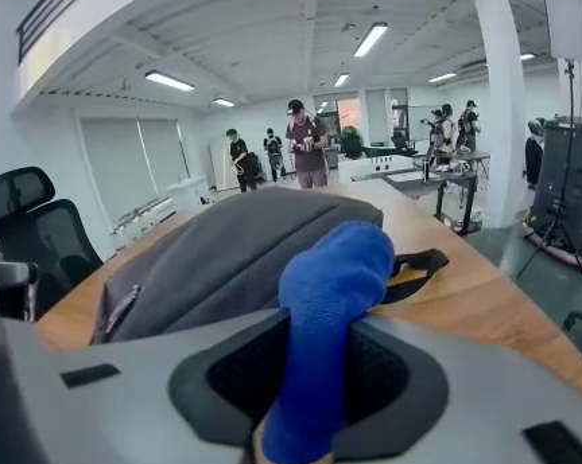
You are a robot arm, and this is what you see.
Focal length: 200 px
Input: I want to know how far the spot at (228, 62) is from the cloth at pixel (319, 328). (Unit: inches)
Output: about 168.8 in
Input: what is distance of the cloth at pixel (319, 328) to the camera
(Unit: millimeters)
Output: about 93 mm
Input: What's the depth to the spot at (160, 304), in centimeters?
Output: about 18.6 cm
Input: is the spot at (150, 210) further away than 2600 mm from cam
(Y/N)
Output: Y
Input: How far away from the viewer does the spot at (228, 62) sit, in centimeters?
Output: about 287.2 cm
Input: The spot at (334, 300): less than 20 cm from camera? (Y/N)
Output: Y
